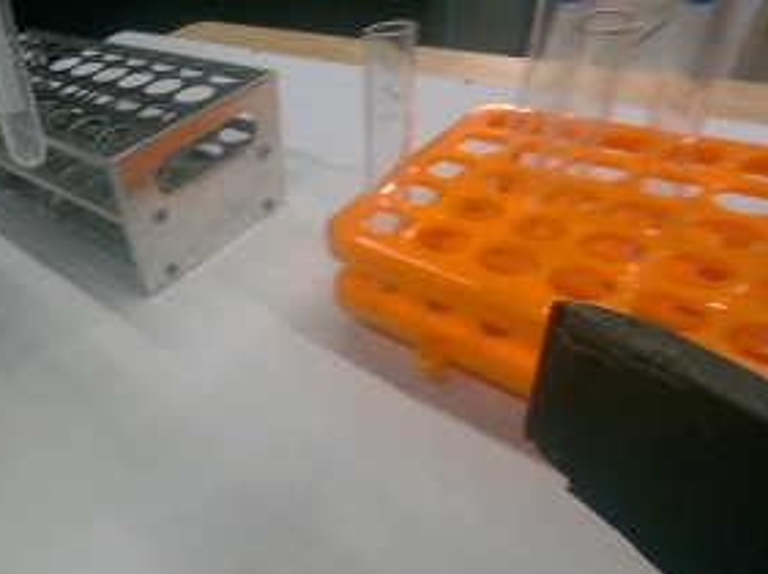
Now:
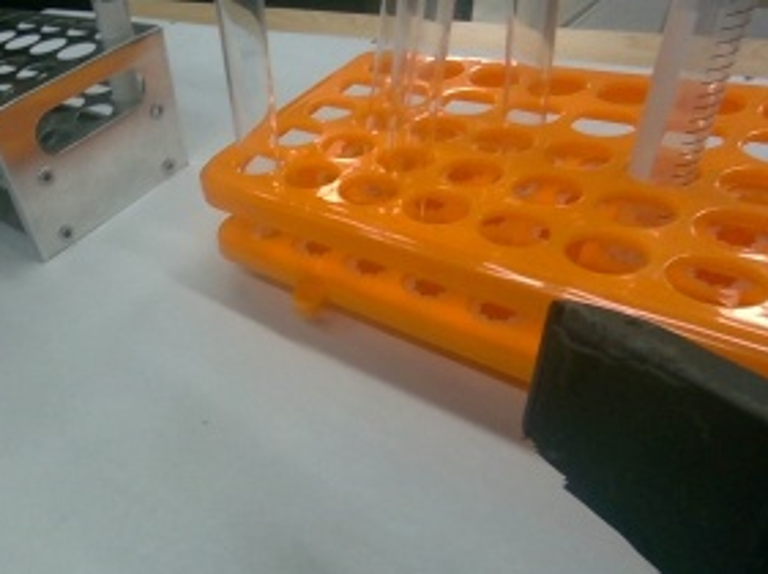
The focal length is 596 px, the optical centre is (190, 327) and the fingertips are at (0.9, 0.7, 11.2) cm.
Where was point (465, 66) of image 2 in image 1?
[593, 127]
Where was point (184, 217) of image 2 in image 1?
[290, 259]
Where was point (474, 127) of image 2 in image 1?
[608, 195]
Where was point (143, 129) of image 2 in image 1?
[249, 170]
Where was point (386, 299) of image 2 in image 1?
[512, 363]
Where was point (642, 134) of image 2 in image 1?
out of view
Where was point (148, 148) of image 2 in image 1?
[252, 188]
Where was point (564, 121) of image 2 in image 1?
[704, 194]
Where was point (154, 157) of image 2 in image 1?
[256, 195]
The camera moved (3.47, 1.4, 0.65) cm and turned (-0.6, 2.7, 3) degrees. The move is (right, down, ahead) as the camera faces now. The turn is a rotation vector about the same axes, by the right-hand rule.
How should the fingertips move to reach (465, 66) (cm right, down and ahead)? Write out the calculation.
Same point in image 1: (593, 127)
Lens distortion: small
Without the rotation = (593, 127) rotated by (0.6, -2.7, -3) degrees = (544, 106)
Parallax in x = 544 − 465 = 79 px
Pixels from centre = 544 − 190 = 354 px
Depth = (focal length × move right − pixels from centre × move ahead) ÷ parallax = (596 × 3.47 − 354 × 0.65) ÷ 79 = (2068.12 − 230.1) ÷ 79 = 1838.02 ÷ 79 = 23.3 cm
Right of the camera ≈ 10.9 cm
Down from the camera ≈ -10.3 cm
Offset = (right, down, depth) − fingertips = (10.9, -10.3, 23.3) − (0.9, 0.7, 11.2) = (10.0, -11.0, 12.1) cm
Between the fingers? no
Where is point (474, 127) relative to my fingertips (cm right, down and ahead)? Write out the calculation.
Same point in image 1: (608, 195)
Lens distortion: small
Without the rotation = (608, 195) rotated by (0.6, -2.7, -3) degrees = (561, 172)
Parallax in x = 561 − 474 = 87 px
Pixels from centre = 561 − 190 = 371 px
Depth = (focal length × move right − pixels from centre × move ahead) ÷ parallax = (596 × 3.47 − 371 × 0.65) ÷ 87 = (2068.12 − 241.15) ÷ 87 = 1826.97 ÷ 87 = 21.0 cm
Right of the camera = (x − centre x) × depth ÷ focal length = (474 − 190) × 21.0 ÷ 596 = 10.0 cm
Down from the camera = (y − centre y) × depth ÷ focal length = (127 − 327) × 21.0 ÷ 596 = -7.0 cm
Offset = (right, down, depth) − fingertips = (10.0, -7.0, 21.0) − (0.9, 0.7, 11.2) = (9.1, -7.7, 9.8) cm
Between the fingers? no
